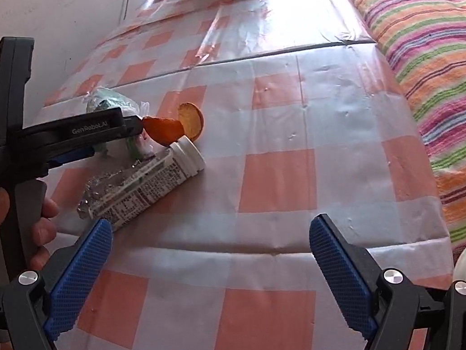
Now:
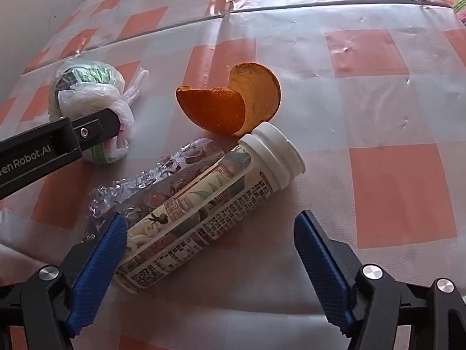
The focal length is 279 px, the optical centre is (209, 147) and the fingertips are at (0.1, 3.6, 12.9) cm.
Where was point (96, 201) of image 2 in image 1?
[91, 182]
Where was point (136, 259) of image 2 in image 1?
[103, 205]
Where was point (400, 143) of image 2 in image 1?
[284, 149]
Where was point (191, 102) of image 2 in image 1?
[148, 125]
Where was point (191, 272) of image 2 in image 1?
[139, 225]
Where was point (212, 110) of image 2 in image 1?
[160, 130]
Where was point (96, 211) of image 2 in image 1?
[90, 186]
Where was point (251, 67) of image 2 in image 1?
[189, 106]
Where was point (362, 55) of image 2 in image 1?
[276, 92]
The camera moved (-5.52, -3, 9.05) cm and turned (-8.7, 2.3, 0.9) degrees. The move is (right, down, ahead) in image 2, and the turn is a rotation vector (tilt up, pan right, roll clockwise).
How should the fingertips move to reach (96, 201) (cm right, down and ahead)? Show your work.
Same point in image 1: (91, 182)
Lens distortion: small
With the camera's turn undone = (91, 182) rotated by (8.7, -2.3, -0.9) degrees = (79, 142)
Disparity in y = 142 - 201 = -59 px
Pixels from centre = 142 - 147 = -5 px
Depth = (focal length * move down - pixels from centre * move ahead) / disparity = (279 * (-3) - (-5) * 9.05) / (-59) = (-837 - (-45.25)) / (-59) = -791.75 / (-59) = 13.4 cm
Right of the camera ~ -5.9 cm
Down from the camera ~ 2.8 cm
From the fingertips = (right, down, depth) - fingertips = (-5.9, 2.8, 13.4) - (0.1, 3.6, 12.9) = (-6.0, -0.8, 0.5) cm
Between the fingers? no
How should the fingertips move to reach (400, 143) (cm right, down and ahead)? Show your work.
Same point in image 1: (284, 149)
Lens distortion: too large to triangulate
Depth by eye ~ 12.8 cm
Right of the camera ~ 10.6 cm
Down from the camera ~ -0.2 cm
From the fingertips = (right, down, depth) - fingertips = (10.6, -0.2, 12.8) - (0.1, 3.6, 12.9) = (10.5, -3.8, -0.1) cm
Between the fingers? no
